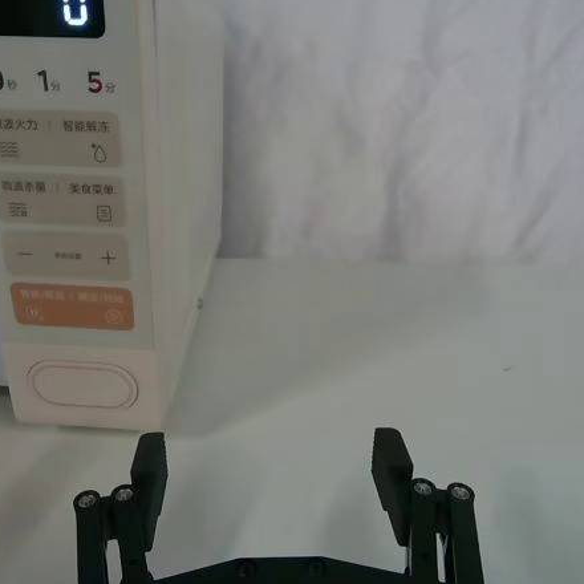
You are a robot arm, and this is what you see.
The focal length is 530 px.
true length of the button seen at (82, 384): 6 cm
